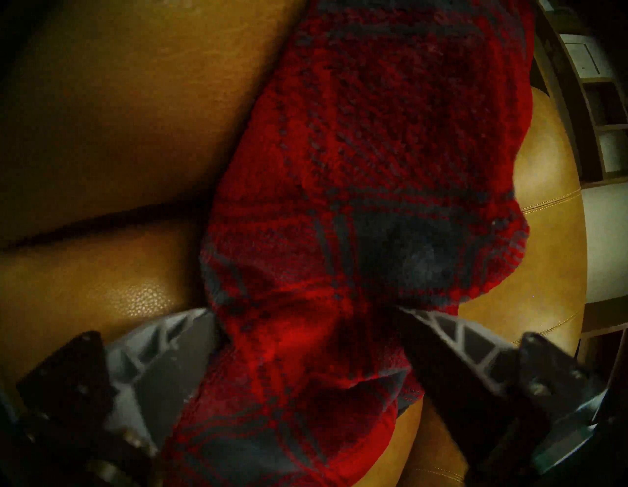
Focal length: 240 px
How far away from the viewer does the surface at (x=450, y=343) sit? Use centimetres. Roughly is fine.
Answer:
7 cm
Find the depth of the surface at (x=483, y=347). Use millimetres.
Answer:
66 mm
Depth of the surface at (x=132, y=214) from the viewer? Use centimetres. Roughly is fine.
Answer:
11 cm
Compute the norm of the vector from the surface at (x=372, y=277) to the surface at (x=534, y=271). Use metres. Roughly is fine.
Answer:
0.52 m
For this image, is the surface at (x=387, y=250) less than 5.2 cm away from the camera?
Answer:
No
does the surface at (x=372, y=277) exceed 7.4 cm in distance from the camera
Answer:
Yes
